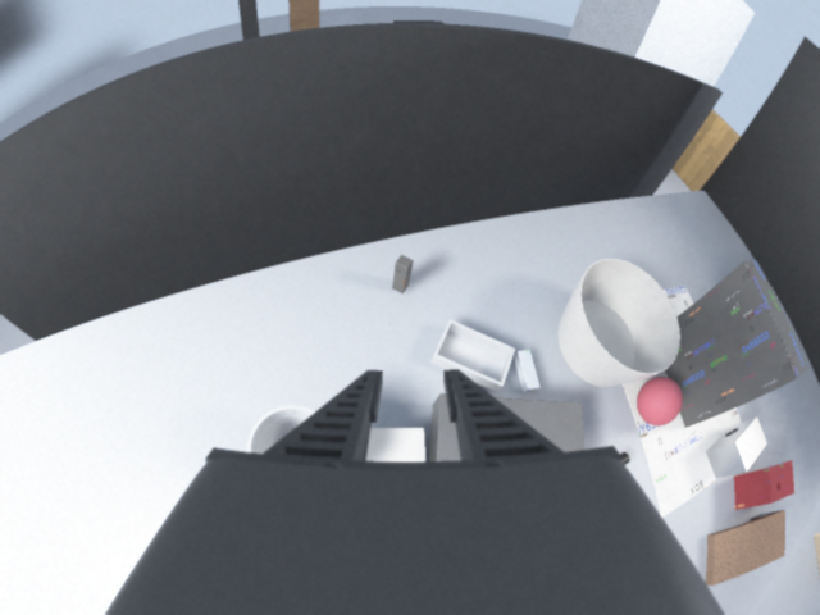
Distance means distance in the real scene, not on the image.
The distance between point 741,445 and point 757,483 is 3.8 inches.
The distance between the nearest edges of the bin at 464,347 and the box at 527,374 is 0.3 inches.
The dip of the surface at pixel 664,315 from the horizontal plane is 83°.
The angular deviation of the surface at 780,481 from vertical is 88°.
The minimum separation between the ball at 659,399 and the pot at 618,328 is 0.5 inches.
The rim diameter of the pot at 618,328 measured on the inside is 6.6 inches.
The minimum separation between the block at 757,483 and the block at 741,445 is 1.1 inches.
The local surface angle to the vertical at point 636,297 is 10°.
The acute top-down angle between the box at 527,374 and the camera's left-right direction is 82°.
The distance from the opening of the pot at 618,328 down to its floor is 3.5 inches.
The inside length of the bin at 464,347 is 3.4 inches.
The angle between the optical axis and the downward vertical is 30°.
